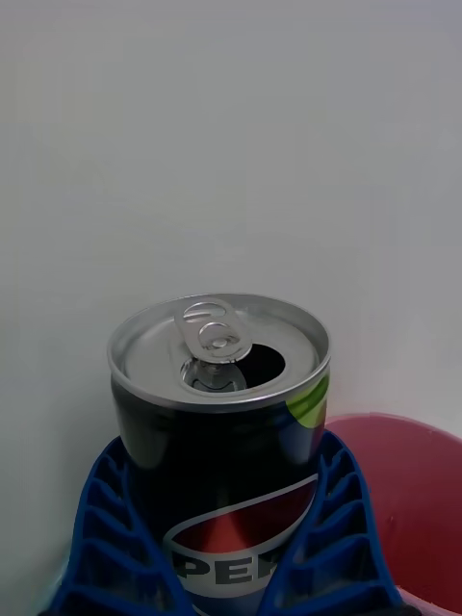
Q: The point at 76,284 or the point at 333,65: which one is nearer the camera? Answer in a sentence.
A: Depth-wise, of the point at 76,284 and the point at 333,65, the nearer is the point at 76,284.
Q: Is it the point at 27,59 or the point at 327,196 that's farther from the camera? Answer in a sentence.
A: In this photo, of the point at 27,59 and the point at 327,196, the more distant one is the point at 327,196.
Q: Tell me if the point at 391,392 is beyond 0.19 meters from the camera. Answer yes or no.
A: yes
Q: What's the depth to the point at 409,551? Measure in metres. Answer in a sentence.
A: The range from the camera to the point at 409,551 is 0.344 meters.
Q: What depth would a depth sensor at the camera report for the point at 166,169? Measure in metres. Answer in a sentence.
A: Judging by eye, the point at 166,169 is 0.166 meters from the camera.
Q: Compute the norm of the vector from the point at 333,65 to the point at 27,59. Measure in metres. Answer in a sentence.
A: Taking depth into account, the point at 333,65 and the point at 27,59 are 0.150 meters apart.
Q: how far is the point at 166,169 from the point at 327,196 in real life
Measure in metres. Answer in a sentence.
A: The straight-line distance between the point at 327,196 and the point at 166,169 is 0.108 meters.
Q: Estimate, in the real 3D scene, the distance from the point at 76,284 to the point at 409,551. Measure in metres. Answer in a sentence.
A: The straight-line distance between the point at 76,284 and the point at 409,551 is 0.376 meters.
